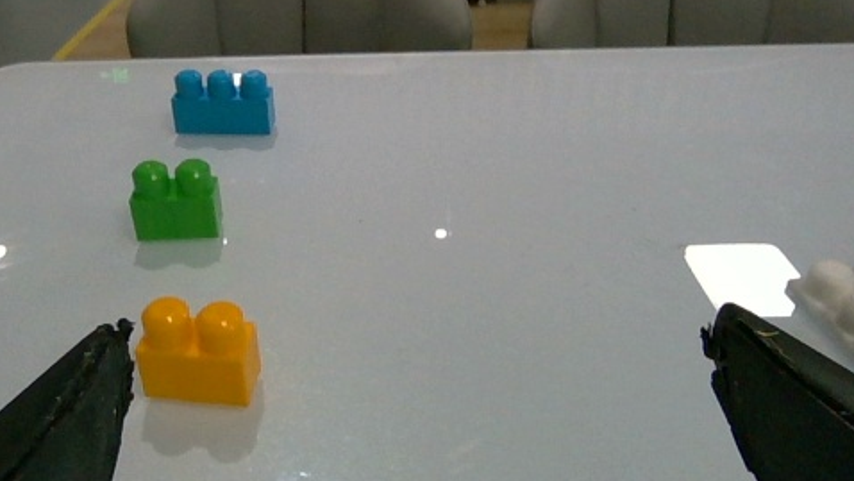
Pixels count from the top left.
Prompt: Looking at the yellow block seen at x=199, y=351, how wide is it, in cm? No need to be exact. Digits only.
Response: 7

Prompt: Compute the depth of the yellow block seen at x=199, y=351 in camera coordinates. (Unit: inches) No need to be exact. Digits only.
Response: 16

